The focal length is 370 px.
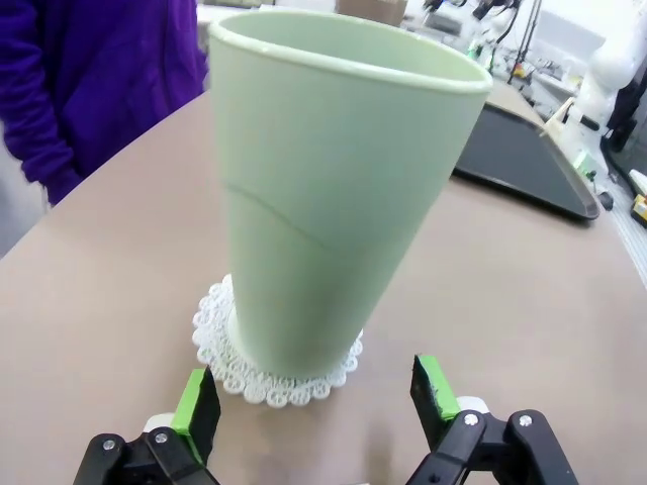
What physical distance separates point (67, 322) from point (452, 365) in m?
0.229

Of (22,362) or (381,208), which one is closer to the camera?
(381,208)

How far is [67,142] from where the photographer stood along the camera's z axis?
0.459m

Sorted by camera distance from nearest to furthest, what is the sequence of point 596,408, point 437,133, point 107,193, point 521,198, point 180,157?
point 437,133 < point 596,408 < point 107,193 < point 180,157 < point 521,198

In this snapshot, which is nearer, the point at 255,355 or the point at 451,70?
the point at 451,70

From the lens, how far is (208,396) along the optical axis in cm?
11.9

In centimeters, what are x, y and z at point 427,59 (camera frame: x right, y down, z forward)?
(4.0, -7.1, 11.9)

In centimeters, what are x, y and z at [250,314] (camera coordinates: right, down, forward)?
(-2.8, 2.7, 14.9)

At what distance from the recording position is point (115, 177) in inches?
11.10

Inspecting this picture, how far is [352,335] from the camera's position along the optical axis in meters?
0.162

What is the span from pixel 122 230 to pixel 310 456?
19.4cm

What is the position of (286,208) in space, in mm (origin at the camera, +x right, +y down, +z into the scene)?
(-9, -11, 98)

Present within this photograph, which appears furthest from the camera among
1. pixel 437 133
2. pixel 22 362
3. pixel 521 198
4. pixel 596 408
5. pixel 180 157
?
pixel 521 198

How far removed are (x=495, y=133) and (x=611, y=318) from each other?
1.159ft

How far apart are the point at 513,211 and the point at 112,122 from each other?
0.576m

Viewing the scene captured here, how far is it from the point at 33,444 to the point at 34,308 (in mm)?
87

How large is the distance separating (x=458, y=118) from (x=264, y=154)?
0.049m

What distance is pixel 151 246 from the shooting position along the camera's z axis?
9.10 inches

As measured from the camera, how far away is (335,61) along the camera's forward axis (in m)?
0.068

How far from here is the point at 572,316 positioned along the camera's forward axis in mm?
246

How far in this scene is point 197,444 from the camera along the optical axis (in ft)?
0.312

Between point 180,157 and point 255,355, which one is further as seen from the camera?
point 180,157

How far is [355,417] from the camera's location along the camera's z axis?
171mm
